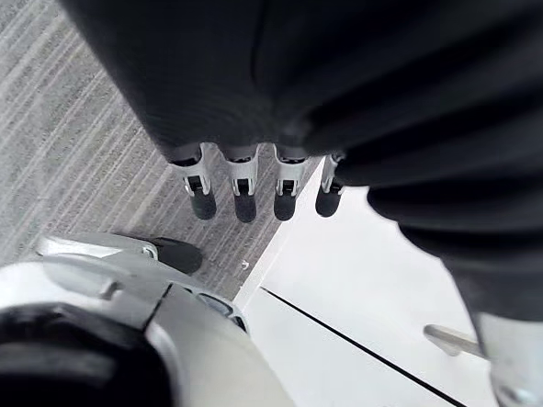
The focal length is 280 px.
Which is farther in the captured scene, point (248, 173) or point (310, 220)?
point (310, 220)

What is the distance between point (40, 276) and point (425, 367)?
268mm

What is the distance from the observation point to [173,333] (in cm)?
9.7

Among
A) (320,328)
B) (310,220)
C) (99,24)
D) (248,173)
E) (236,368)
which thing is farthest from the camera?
(310,220)

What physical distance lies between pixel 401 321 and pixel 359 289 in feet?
0.218

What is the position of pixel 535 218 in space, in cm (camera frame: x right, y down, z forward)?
(6.3, 0.4, 6.6)

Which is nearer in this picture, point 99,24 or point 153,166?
point 99,24

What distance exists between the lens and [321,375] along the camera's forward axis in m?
0.298

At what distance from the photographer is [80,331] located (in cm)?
9.0

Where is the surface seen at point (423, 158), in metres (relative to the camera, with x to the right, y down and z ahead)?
(0.036, -0.011, 0.067)

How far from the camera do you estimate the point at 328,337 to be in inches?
12.62

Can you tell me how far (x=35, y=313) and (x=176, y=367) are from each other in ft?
0.168

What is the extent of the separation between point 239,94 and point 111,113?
1.982 ft

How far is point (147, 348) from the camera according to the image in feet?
0.296

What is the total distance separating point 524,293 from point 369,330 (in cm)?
22.7

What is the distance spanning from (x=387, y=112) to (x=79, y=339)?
4.37 inches

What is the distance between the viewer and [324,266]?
1.315ft

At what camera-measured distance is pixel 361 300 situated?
0.314 meters

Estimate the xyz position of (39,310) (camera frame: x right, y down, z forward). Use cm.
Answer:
(-7.9, 3.6, 9.3)

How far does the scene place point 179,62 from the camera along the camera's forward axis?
0.067 meters

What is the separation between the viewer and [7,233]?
50.4 cm

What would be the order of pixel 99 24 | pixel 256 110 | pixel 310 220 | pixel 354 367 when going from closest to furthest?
pixel 99 24 → pixel 256 110 → pixel 354 367 → pixel 310 220

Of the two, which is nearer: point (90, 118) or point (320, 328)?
point (320, 328)
